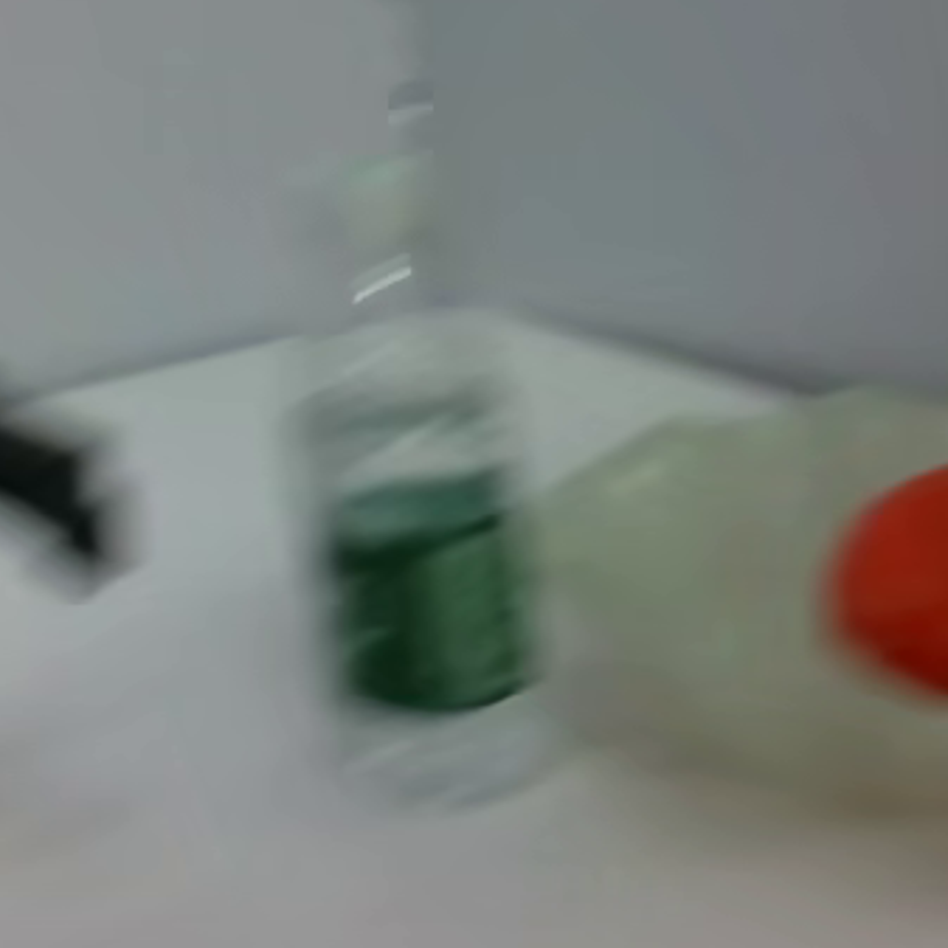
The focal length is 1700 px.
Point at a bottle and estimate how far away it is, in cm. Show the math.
Location: (403, 417)
Edge pixels: (303, 466), (507, 440)
Span in the image = √((507 - 303)² + (466 - 440)²) = 206 px
Real span ≈ 5.6 cm
Distance from the camera = focal length × real span / span in the image = 1700 × 5.6 / 206 = 46.2 cm
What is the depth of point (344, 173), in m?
0.990
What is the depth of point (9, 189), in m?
0.886
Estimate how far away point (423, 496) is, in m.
0.440
